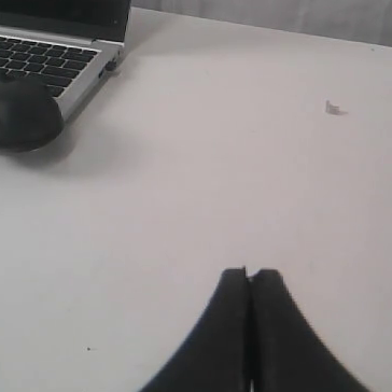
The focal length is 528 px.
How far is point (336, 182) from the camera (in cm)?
44.1
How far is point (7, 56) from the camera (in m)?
0.523
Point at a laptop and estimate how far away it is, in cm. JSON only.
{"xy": [8, 39], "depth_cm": 55.3}
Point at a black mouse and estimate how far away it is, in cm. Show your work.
Location: (14, 112)
Edge pixels: (9, 77), (21, 151)
Apparent span = √((21 - 9)² + (151 - 77)²) = 75 px
Real span ≈ 5.9 cm
Distance = focal length × real span / apparent span = 528 × 5.9 / 75 = 41.5 cm
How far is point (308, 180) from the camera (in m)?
0.438
